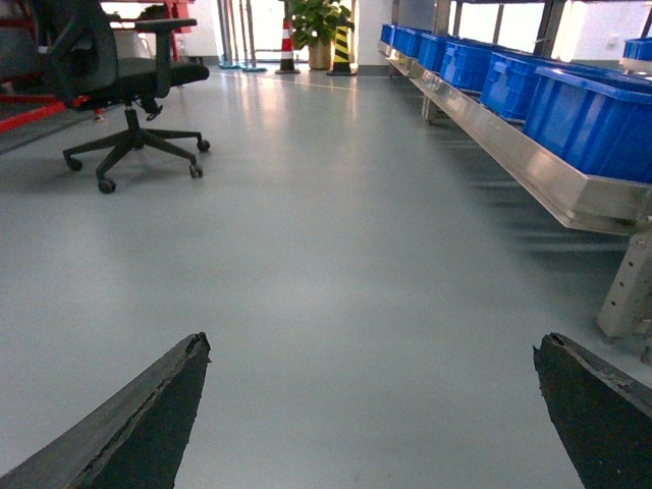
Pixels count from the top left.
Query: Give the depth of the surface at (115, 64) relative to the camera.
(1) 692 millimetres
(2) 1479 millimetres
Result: 2
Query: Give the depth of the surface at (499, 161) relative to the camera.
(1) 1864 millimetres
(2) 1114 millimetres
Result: 2
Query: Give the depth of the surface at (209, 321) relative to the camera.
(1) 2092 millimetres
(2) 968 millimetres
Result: 2
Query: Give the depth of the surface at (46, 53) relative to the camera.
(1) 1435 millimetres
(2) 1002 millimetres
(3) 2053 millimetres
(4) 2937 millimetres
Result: 1
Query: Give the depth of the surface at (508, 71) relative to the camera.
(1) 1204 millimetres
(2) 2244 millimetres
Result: 1
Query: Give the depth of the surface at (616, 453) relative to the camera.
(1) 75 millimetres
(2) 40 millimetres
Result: 1
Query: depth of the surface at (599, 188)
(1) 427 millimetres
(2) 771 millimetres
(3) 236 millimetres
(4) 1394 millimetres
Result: 2
